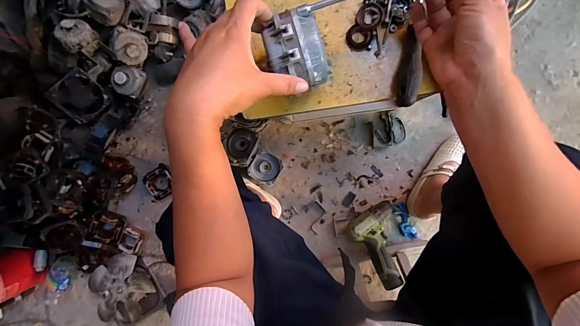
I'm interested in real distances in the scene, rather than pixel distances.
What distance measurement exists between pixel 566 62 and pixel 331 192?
0.696 meters

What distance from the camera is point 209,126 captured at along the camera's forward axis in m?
0.256

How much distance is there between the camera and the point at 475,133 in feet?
0.952

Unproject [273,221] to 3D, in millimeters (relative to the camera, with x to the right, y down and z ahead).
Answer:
(-26, 92, 474)

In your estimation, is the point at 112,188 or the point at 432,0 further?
the point at 112,188

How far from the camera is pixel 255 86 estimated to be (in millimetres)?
276

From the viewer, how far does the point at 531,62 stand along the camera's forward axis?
2.617 feet

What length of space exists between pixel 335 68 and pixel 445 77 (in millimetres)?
145

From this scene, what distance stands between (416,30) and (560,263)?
11.08 inches

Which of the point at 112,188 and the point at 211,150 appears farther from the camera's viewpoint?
the point at 112,188

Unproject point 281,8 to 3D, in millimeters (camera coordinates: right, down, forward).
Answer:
(-12, -204, 398)

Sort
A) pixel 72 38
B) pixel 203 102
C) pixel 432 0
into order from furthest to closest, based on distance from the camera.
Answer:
pixel 72 38 > pixel 432 0 > pixel 203 102

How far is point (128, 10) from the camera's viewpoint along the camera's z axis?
76.6 cm

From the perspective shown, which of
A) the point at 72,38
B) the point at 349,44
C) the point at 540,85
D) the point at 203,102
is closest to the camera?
the point at 203,102

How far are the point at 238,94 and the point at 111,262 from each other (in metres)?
0.791

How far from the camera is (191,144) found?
0.253 m

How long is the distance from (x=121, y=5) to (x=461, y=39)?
768 mm

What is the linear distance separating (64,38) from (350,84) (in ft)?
2.355

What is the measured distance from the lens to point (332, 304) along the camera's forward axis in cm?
47.7

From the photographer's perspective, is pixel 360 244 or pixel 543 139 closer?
pixel 543 139

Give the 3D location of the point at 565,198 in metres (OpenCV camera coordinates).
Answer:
(0.252, 0.033, 0.276)

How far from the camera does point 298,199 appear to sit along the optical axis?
33.71 inches

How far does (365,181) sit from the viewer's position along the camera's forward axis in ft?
2.731
